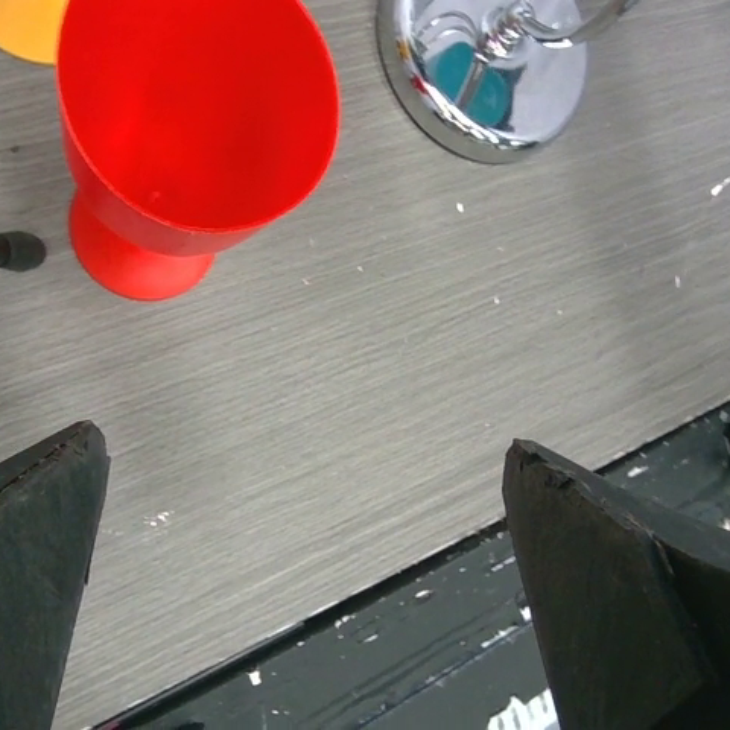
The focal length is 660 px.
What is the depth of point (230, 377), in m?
0.350
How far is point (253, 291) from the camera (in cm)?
35.7
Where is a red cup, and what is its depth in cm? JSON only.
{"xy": [198, 82], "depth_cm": 23.7}
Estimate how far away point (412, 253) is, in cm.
39.3
